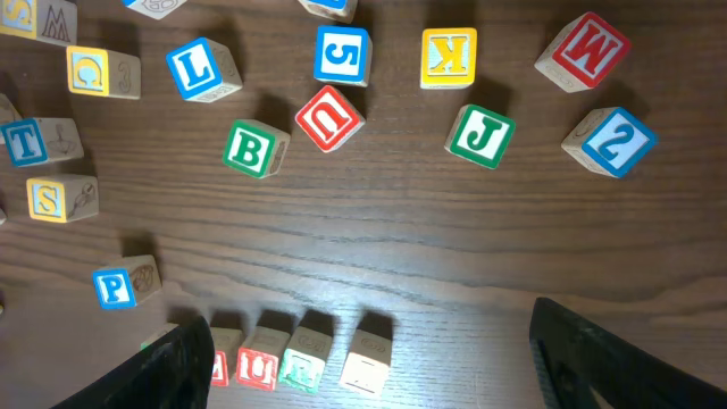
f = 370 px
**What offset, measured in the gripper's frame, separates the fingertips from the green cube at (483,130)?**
0.070 meters right, 0.021 meters up and 0.140 meters forward

